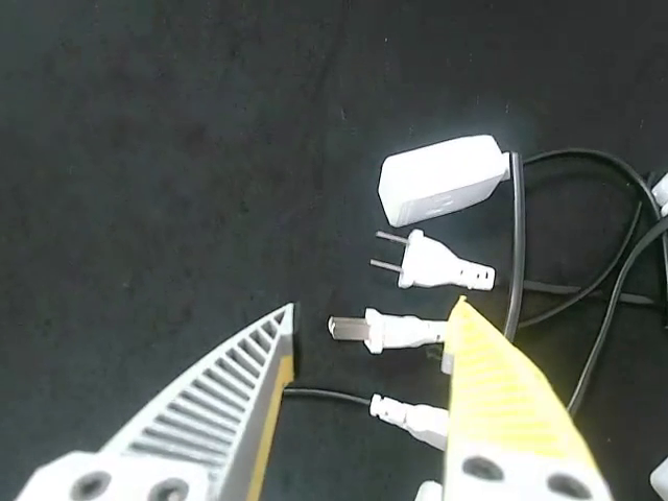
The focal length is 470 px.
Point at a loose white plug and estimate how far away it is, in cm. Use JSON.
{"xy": [386, 332], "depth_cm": 18.4}
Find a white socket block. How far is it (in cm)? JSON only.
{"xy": [444, 180], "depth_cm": 19.3}
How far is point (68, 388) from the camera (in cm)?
19.3
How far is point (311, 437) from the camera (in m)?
0.184
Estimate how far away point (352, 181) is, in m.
0.222
